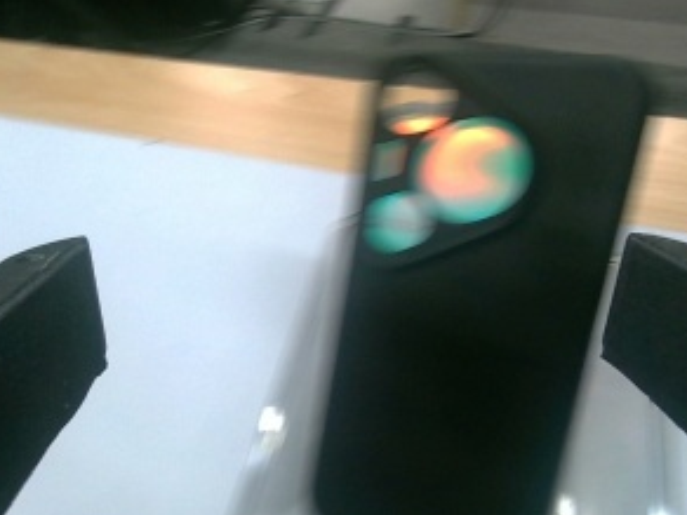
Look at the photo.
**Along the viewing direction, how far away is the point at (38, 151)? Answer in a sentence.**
From the lens, the point at (38, 151) is about 32.3 cm away.

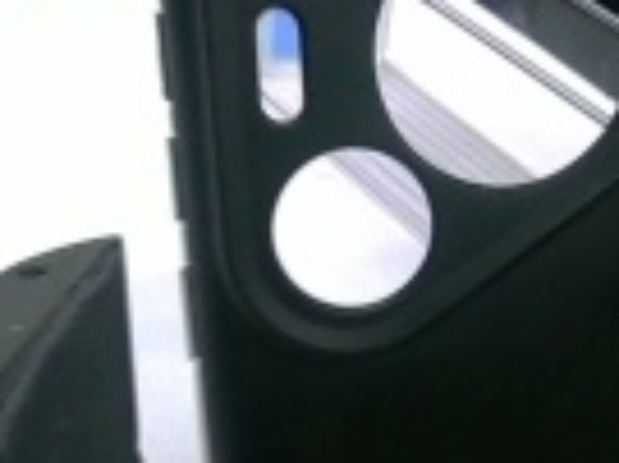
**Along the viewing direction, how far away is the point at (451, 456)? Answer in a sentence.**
From the lens, the point at (451, 456) is about 10.6 cm away.

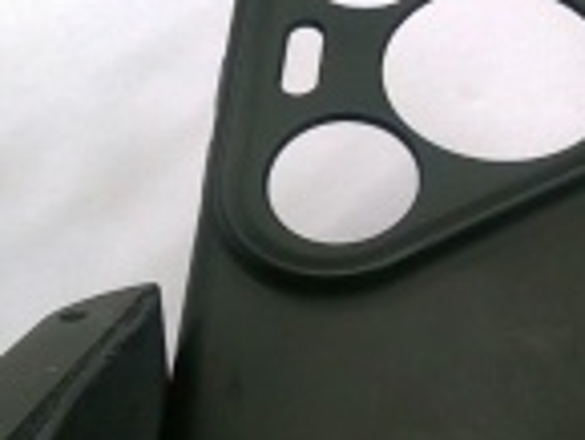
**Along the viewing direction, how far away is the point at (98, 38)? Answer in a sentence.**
From the lens, the point at (98, 38) is about 21.5 cm away.

